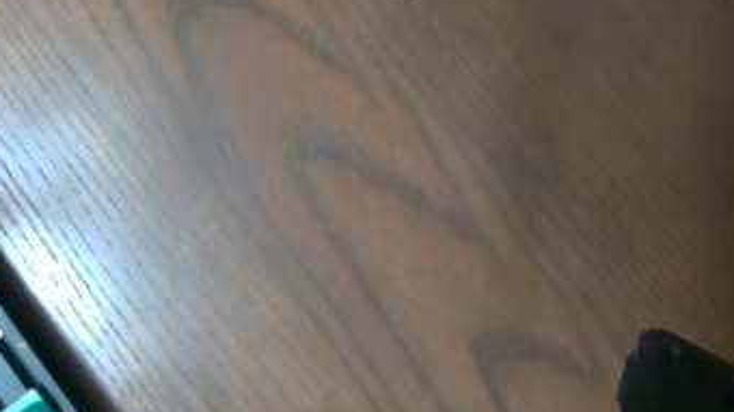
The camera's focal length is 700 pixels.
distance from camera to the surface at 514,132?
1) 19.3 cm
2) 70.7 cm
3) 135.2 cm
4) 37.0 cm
4
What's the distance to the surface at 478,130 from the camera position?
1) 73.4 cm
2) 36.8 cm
2
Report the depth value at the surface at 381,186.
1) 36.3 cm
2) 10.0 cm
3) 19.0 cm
1
